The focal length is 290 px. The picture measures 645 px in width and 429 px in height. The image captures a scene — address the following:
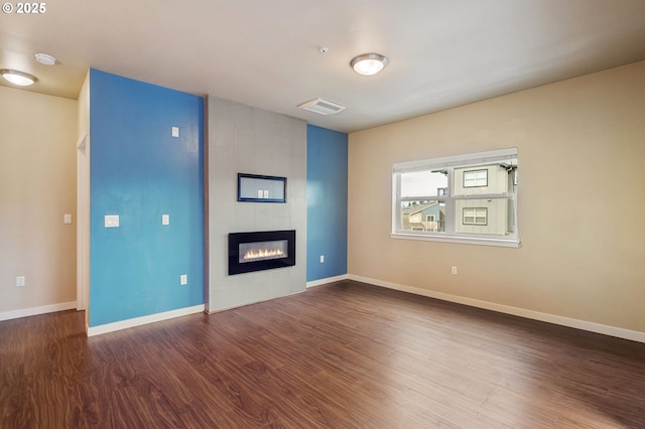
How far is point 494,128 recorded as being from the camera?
3906mm

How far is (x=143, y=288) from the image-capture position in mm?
3441

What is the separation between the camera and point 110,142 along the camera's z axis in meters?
3.22

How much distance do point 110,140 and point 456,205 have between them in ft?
15.0

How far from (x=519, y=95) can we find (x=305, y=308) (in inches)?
154

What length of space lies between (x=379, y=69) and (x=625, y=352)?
3572mm

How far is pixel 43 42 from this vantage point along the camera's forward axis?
2.57 m

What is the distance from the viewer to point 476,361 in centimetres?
262

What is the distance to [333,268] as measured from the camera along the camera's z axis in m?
5.58

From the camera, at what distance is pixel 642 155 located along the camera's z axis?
9.66 feet

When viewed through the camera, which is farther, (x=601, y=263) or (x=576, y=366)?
(x=601, y=263)

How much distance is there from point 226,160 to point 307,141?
1656mm

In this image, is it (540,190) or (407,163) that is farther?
(407,163)

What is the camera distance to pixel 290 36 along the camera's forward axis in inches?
99.0

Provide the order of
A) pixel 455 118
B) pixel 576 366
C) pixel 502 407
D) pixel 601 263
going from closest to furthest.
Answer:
pixel 502 407 < pixel 576 366 < pixel 601 263 < pixel 455 118

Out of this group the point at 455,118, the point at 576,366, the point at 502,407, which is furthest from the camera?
the point at 455,118

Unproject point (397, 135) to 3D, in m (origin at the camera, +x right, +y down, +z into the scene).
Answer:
(1.28, -1.35, 5.01)

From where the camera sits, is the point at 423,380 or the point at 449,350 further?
the point at 449,350

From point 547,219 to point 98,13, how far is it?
483 cm

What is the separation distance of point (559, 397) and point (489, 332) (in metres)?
1.12

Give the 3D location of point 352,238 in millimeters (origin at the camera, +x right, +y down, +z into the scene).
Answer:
(584, 465, 5758)

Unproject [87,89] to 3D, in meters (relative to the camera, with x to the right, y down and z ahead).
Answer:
(-2.57, -1.37, 3.20)

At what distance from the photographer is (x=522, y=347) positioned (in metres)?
2.86
